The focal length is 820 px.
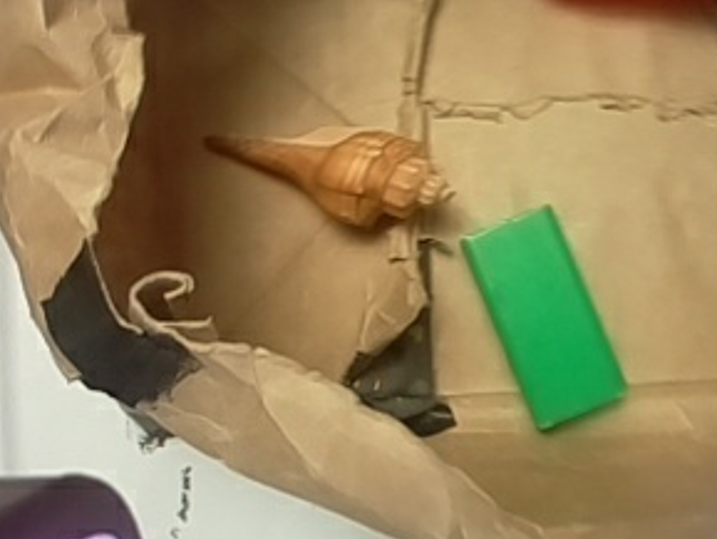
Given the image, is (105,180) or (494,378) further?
(494,378)

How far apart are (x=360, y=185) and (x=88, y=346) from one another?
100 millimetres

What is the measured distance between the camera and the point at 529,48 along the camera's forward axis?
0.265 m

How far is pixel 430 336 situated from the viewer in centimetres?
25.7

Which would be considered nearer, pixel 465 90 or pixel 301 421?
pixel 301 421

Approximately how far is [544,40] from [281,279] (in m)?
0.117

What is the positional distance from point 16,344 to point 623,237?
205 millimetres

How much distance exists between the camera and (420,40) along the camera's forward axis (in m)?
0.267

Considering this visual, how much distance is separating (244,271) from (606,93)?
0.132 meters

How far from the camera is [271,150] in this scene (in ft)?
0.852

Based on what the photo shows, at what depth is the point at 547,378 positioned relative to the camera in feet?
0.784

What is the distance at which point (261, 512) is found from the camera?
269mm

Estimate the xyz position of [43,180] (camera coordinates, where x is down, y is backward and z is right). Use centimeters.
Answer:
(-1.7, -16.2, -6.1)

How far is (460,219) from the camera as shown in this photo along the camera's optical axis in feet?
0.856

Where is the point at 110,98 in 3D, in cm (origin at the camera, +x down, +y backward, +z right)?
(-3.7, -17.9, -5.4)

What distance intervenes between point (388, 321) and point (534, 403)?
5.0cm

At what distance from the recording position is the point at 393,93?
269 millimetres

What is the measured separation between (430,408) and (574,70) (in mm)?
119

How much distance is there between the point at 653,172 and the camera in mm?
256

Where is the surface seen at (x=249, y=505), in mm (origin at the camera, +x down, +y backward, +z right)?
(76, -270, -36)

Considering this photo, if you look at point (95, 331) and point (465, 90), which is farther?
point (465, 90)
